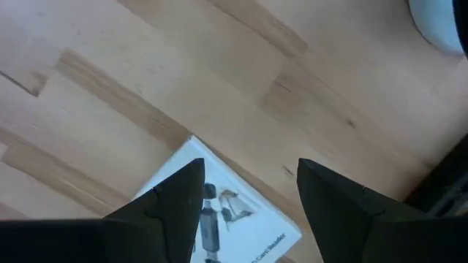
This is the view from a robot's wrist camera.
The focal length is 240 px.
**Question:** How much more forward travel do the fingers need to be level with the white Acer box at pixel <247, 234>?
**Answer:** approx. 4.7 centimetres

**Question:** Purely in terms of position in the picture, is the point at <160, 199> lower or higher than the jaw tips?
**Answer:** lower

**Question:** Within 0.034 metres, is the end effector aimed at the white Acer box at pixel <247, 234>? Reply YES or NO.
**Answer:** NO

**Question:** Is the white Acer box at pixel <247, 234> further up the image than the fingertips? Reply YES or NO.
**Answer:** NO

